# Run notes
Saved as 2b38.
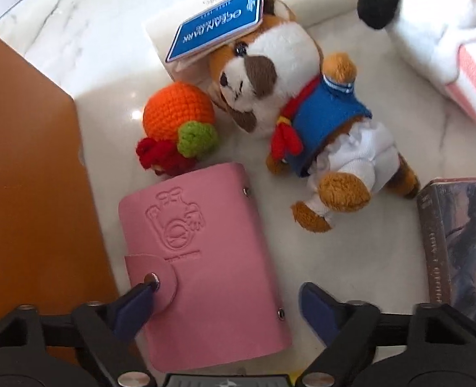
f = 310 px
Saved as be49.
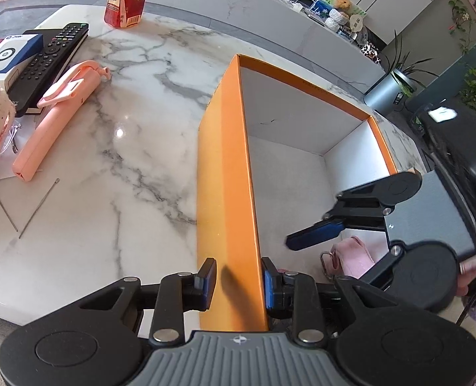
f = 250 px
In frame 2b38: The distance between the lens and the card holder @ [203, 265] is 16.8 centimetres.
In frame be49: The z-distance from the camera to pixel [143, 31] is 37.0 centimetres.
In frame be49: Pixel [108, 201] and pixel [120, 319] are 18.8 centimetres apart.
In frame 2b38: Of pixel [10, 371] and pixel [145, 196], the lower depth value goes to pixel [10, 371].
